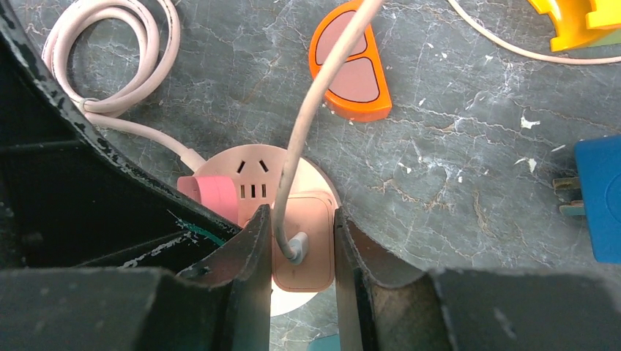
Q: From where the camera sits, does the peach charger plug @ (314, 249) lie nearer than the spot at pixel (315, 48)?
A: yes
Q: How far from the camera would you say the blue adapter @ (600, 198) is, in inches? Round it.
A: about 6 in
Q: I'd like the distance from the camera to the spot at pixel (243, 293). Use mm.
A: about 62 mm
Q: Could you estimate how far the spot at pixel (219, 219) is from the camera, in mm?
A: about 126 mm
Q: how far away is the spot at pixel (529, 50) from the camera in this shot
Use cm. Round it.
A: about 19 cm
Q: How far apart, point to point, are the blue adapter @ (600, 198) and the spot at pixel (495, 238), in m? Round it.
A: about 0.06 m
